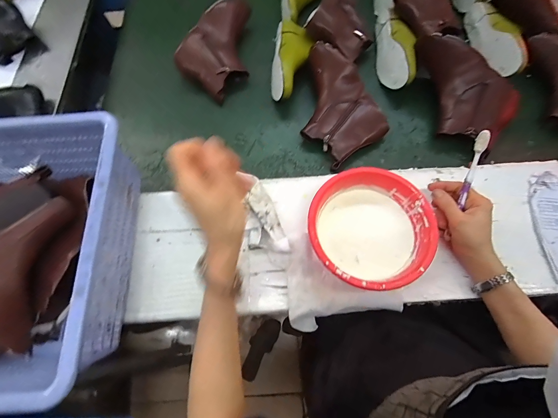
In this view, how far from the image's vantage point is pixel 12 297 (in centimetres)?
35.2

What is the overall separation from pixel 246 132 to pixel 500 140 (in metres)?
0.548

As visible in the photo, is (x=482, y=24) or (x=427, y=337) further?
(x=482, y=24)

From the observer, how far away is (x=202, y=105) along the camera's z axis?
25.61 inches

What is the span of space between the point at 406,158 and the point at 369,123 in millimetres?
107

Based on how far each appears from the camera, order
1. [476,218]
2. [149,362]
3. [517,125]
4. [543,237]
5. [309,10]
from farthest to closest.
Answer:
[149,362]
[309,10]
[517,125]
[543,237]
[476,218]

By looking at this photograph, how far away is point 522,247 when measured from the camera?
18.34 inches

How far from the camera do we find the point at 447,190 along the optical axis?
1.491ft

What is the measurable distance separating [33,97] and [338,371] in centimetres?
84.6

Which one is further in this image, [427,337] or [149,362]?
[149,362]

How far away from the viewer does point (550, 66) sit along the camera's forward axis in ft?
1.884

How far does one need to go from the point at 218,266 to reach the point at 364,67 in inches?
24.52

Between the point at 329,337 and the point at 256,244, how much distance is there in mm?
212

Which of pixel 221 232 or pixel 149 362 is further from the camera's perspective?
pixel 149 362

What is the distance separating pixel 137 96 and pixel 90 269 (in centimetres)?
61.4

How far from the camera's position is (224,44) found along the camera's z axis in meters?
0.639

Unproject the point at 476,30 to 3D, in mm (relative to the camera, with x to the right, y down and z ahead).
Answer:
(494, -447, 670)

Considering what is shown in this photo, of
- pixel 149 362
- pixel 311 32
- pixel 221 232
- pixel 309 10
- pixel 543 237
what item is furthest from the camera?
pixel 149 362

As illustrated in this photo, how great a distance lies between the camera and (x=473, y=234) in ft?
1.357

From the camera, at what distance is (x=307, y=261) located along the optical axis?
0.462m

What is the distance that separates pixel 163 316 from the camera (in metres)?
0.453

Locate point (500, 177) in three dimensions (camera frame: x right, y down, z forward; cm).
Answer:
(42.2, -6.0, 51.0)

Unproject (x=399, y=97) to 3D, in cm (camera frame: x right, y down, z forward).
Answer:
(27.1, -25.0, 60.3)
